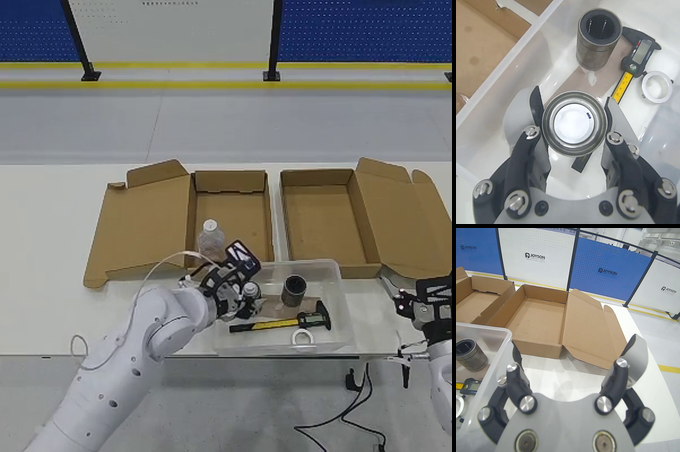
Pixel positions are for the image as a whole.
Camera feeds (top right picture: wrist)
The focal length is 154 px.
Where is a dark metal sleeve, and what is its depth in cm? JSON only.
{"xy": [598, 41], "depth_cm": 17.1}
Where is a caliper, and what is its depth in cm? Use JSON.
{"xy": [639, 55], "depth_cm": 23.1}
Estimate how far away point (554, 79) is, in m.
0.23
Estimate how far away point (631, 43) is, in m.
0.25
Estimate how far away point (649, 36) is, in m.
0.24
